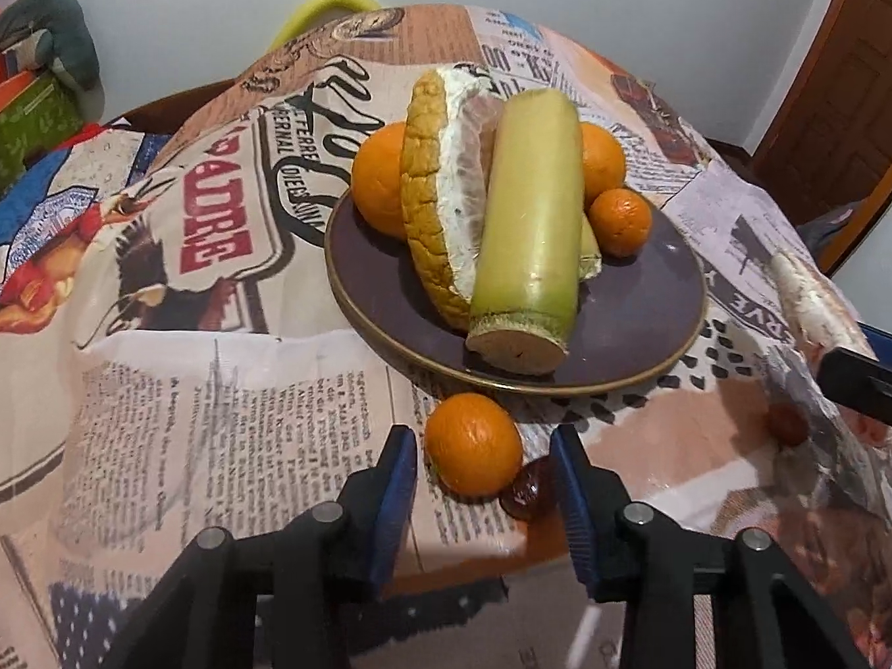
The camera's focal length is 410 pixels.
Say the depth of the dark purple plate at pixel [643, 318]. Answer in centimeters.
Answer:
18.0 cm.
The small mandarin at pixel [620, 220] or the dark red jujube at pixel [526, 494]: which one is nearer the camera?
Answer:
The dark red jujube.
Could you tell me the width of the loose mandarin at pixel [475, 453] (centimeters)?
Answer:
2.9 cm.
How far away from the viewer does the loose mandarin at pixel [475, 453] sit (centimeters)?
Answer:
11.5 cm.
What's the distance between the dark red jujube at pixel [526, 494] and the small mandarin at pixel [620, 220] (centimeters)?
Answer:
14.3 cm.
